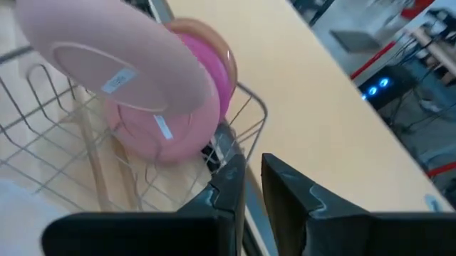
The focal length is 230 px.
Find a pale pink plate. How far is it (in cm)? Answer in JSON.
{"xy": [167, 139], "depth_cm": 36.5}
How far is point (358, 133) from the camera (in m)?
0.84
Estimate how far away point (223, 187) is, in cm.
7.1
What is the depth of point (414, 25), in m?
2.31
